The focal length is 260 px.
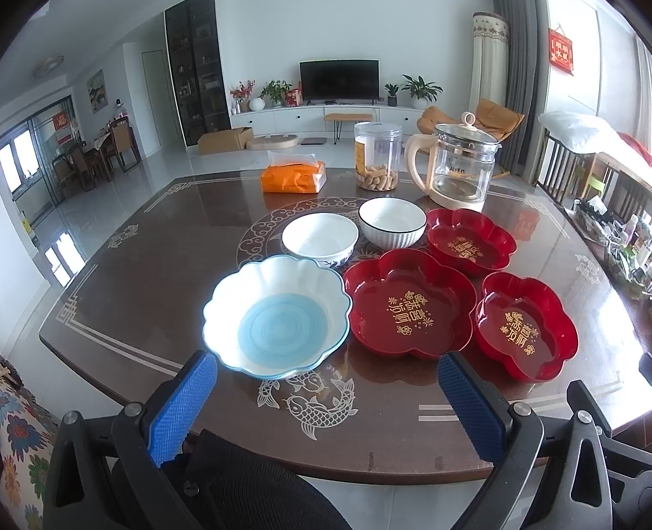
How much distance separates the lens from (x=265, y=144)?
2554mm

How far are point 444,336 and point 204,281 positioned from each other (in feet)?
1.23

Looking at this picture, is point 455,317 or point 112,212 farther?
point 112,212

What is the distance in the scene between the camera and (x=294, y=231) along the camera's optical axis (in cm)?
41.0

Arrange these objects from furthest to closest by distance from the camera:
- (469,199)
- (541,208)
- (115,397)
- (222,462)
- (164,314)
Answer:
(541,208) → (469,199) → (164,314) → (115,397) → (222,462)

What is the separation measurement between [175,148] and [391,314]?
4474 millimetres

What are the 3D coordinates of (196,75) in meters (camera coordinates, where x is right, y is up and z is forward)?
(-1.604, 2.400, 2.356)

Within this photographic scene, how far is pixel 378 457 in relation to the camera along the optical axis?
204 millimetres

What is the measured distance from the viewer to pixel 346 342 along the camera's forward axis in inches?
12.28

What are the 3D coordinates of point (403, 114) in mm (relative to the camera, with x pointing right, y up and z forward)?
(824, 1622, 2403)

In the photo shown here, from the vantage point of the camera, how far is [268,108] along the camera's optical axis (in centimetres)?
265.4

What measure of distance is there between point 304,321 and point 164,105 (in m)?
4.58

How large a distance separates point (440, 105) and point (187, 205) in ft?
9.34

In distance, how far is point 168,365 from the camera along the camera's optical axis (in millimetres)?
289

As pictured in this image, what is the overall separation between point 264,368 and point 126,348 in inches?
9.46

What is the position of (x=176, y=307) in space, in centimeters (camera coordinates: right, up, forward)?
(-23.7, -6.5, 36.4)

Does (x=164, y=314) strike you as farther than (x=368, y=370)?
Yes

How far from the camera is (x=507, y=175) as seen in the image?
1.96 metres

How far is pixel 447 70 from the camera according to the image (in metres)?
2.03

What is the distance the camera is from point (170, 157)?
312.2 centimetres

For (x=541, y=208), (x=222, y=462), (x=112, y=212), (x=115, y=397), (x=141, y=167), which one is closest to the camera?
(x=222, y=462)

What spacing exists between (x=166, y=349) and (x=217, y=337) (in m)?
0.11

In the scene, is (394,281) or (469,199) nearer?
(394,281)
